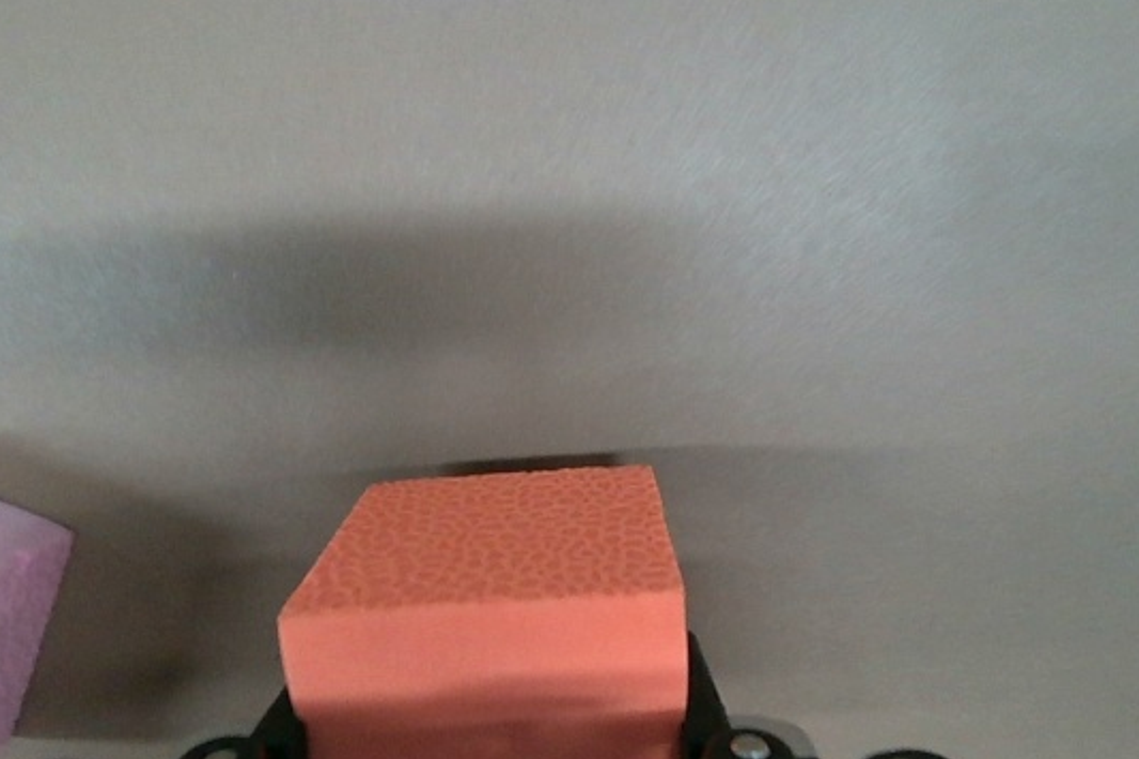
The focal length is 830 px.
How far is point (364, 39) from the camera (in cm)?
18.0
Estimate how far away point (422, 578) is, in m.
0.129
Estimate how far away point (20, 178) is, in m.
0.186
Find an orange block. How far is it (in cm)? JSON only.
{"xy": [484, 629], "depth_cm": 12.0}
